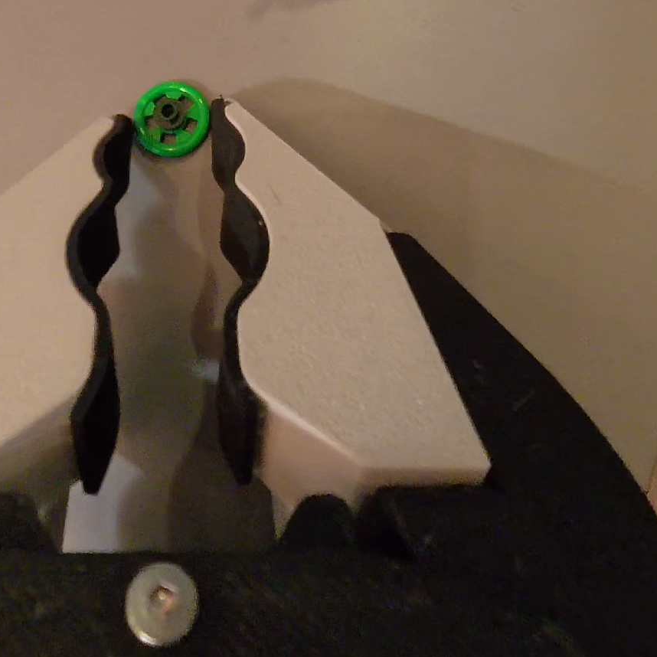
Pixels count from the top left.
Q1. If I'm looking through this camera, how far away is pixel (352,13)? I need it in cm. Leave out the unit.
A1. 14.6

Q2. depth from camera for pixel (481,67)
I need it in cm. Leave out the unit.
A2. 15.0

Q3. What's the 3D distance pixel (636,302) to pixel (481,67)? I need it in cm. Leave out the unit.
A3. 6.1

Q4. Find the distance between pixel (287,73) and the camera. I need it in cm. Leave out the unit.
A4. 14.4

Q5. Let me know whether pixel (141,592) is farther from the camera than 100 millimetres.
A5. No.

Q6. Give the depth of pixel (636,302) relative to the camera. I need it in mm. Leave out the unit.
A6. 154

